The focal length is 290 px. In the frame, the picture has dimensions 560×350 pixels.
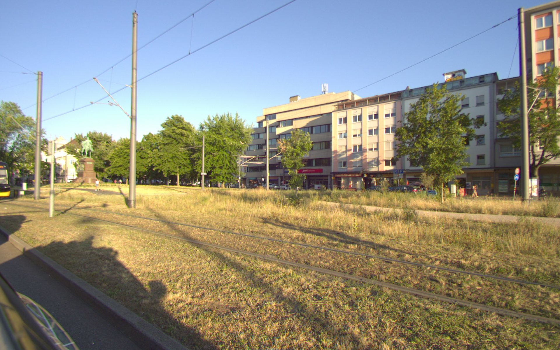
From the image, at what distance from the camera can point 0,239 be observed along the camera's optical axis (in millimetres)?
7609

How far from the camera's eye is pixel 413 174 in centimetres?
5007

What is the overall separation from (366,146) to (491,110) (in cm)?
1988

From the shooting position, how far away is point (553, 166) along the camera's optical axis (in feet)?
127

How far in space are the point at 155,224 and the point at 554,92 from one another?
41.0 m

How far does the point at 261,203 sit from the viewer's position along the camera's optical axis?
20113 mm

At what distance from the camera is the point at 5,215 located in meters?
13.2

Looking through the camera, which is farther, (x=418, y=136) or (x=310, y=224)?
(x=418, y=136)

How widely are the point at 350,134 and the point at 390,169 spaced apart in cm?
1050

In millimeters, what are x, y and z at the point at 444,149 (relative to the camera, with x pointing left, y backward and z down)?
(-9461, -16287, -1312)

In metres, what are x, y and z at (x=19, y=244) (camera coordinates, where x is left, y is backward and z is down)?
(5.66, -6.43, 1.52)

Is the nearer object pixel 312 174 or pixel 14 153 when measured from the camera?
pixel 312 174

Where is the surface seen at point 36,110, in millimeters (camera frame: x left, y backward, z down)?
(21220, -25800, -5433)

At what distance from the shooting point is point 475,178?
147 feet

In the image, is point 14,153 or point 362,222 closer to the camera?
point 362,222

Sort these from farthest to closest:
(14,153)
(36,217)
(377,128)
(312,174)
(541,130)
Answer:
(14,153) → (312,174) → (377,128) → (541,130) → (36,217)

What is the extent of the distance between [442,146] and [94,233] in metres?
16.6

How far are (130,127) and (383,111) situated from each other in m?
47.7

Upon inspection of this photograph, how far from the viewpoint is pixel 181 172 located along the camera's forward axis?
2656 inches

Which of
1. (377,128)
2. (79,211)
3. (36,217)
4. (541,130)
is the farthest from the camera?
(377,128)

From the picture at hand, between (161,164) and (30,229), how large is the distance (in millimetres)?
60271

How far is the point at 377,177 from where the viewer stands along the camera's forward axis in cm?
5457

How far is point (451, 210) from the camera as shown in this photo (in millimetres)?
15137
